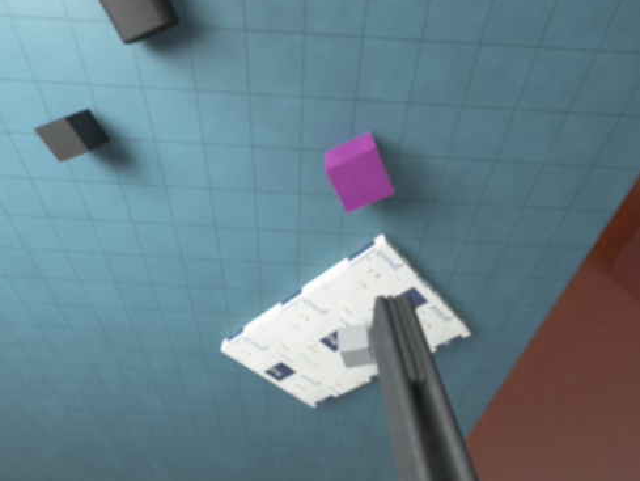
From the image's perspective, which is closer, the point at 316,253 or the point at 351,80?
the point at 351,80

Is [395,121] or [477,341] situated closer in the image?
[395,121]

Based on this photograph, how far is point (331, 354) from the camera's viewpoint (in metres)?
0.383

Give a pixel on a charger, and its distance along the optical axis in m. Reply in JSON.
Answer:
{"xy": [138, 11], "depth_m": 0.189}

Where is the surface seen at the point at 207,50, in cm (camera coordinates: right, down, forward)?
(-7.9, -13.3, 21.8)

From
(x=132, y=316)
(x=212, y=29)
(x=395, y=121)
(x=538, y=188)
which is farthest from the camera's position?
(x=132, y=316)

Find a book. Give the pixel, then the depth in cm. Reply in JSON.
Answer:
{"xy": [329, 306], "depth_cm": 33.7}

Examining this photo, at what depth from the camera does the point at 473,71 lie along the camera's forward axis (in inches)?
8.82

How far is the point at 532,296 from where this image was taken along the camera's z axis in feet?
1.129

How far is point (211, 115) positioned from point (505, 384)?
239.5 centimetres

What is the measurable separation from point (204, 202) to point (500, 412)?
2.634 meters

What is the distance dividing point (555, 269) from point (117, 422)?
660 millimetres

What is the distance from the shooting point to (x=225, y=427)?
1.698 ft

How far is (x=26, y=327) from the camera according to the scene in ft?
1.265

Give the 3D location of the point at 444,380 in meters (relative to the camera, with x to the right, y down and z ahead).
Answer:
(0.168, 0.189, 0.433)

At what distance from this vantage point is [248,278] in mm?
336

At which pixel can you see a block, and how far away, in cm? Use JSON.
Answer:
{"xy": [357, 173], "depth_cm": 22.7}

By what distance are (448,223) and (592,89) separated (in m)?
0.137

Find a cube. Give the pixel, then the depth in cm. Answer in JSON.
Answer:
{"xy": [355, 346], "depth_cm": 32.9}

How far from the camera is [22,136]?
253 millimetres

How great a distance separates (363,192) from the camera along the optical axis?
23.5cm
